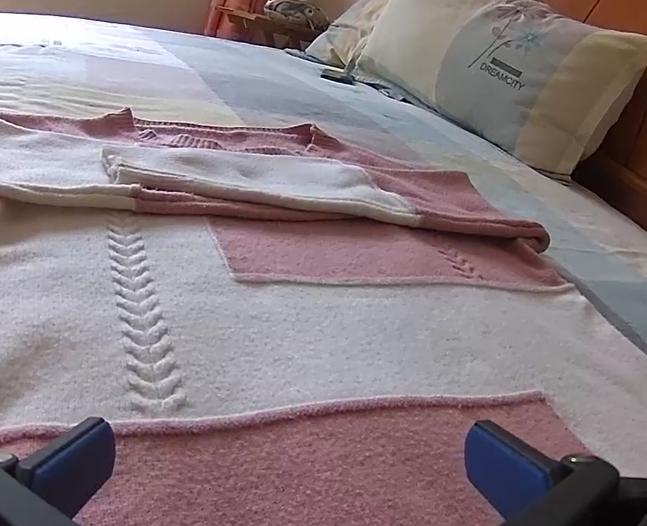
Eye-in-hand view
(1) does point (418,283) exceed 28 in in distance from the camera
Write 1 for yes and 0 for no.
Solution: 0
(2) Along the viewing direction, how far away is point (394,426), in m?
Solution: 0.209 m
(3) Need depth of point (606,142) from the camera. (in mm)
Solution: 979 mm
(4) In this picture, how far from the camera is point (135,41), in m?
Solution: 1.039 m
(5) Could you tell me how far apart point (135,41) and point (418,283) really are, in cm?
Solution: 96.6 cm
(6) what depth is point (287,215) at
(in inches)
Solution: 14.4 in
